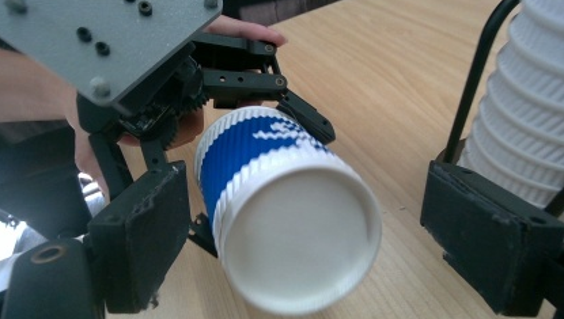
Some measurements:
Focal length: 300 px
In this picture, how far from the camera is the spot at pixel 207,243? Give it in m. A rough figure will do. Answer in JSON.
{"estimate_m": 0.15}

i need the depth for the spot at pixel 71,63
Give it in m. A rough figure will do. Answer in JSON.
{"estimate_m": 0.09}

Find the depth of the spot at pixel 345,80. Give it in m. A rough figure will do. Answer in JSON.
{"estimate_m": 0.34}

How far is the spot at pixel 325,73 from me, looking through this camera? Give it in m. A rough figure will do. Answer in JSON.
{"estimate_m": 0.36}

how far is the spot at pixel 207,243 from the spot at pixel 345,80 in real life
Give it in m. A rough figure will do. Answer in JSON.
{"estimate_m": 0.26}

